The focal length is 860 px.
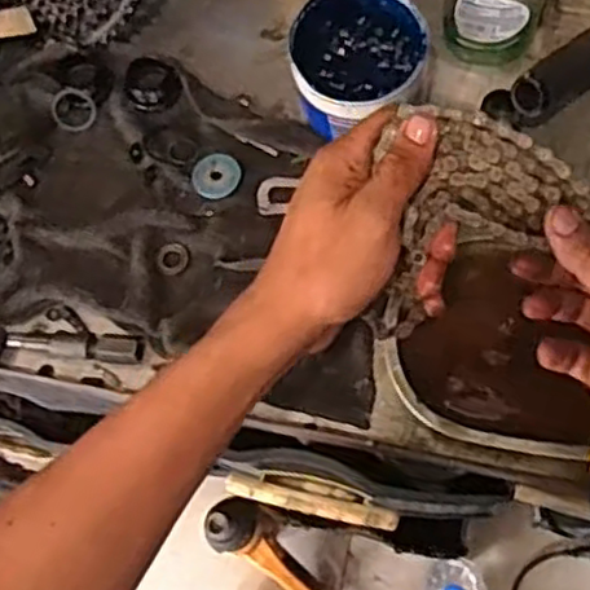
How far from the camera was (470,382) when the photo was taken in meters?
0.618

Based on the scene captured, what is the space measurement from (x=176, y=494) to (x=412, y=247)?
0.166m

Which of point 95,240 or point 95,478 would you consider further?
point 95,240

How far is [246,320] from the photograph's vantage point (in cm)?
41.5

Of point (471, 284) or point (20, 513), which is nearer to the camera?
point (20, 513)

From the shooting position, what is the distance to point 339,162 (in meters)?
0.418

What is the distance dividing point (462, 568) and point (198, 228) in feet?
2.857

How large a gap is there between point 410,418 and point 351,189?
0.238 m

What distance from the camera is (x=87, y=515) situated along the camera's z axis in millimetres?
397

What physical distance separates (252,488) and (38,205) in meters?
0.278

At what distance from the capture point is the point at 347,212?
1.328ft

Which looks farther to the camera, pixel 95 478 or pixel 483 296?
pixel 483 296

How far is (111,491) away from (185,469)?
1.34 inches

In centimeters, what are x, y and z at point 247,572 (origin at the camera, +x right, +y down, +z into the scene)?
(-6.8, 42.6, 139.5)

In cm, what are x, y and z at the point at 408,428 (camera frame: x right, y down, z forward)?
(7.9, 9.2, 60.1)

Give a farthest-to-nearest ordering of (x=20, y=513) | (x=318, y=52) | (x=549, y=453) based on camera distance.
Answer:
(x=318, y=52)
(x=549, y=453)
(x=20, y=513)

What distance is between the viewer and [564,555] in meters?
1.350

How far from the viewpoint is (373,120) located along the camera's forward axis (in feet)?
1.411

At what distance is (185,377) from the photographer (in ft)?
1.346

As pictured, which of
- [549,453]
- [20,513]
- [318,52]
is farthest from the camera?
[318,52]

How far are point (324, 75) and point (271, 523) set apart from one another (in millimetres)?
821

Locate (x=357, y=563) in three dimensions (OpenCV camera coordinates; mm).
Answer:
(102, 418, 1393)

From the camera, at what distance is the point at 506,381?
61.5cm
